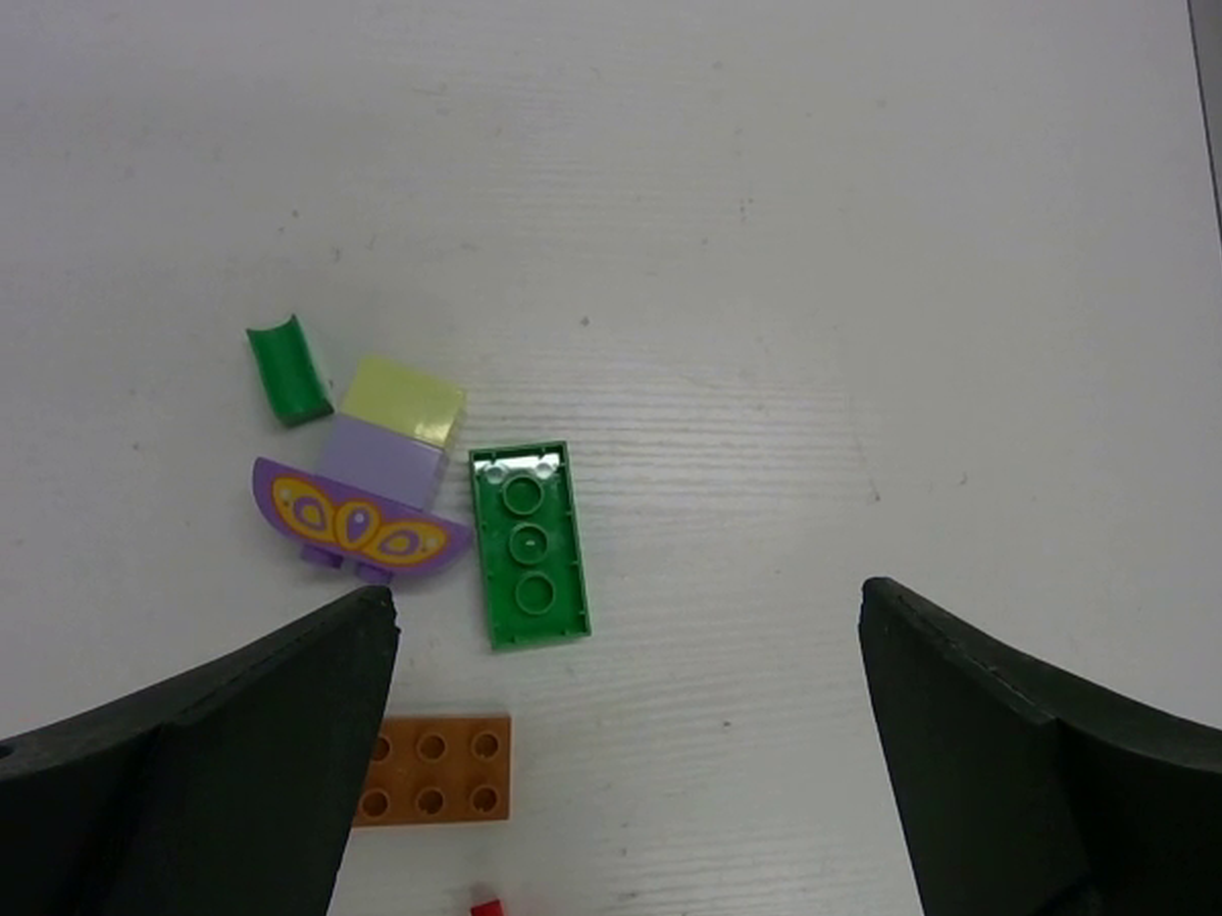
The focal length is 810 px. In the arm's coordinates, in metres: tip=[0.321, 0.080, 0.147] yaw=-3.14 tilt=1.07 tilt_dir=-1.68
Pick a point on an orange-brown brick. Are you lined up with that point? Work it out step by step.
Orange-brown brick: pixel (439, 770)
Where the gripper would land if lowered vertically: (566, 619)
Gap right in the image ≈ -0.038 m
Gap up in the image ≈ -0.046 m
Image right, in the arm's axes = (cos(yaw), sin(yaw)) = (cos(-3.14), sin(-3.14)) = (-1.000, -0.002)
Image up, in the arm's axes = (-sin(yaw), cos(yaw)) = (0.002, -1.000)
Move = gap right × image right + gap up × image up = -0.038 × (-1.000, -0.002) + (-0.046) × (0.002, -1.000) = (0.038, 0.046) m
Target = tip + move = (0.321, 0.080) + (0.038, 0.046) = (0.359, 0.126) m
Length of the move = √(0.038² + 0.046²) = 0.060 m
Lined up (within 0.02 m)? 0.060 ≥ 0.02, so no
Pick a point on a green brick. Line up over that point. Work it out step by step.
Green brick: pixel (525, 519)
Where the gripper would land if lowered vertically: (566, 619)
Gap right in the image ≈ -0.014 m
Gap up in the image ≈ 0.033 m
Image right, in the arm's axes = (cos(yaw), sin(yaw)) = (cos(-3.14), sin(-3.14)) = (-1.000, -0.002)
Image up, in the arm's axes = (-sin(yaw), cos(yaw)) = (0.002, -1.000)
Move = gap right × image right + gap up × image up = -0.014 × (-1.000, -0.002) + 0.033 × (0.002, -1.000) = (0.014, -0.033) m
Target = tip + move = (0.321, 0.080) + (0.014, -0.033) = (0.335, 0.047) m
Length of the move = √(0.014² + (-0.033)²) = 0.036 m
Lined up to begin with (within 0.02 m)? 0.036 ≥ 0.02, so no
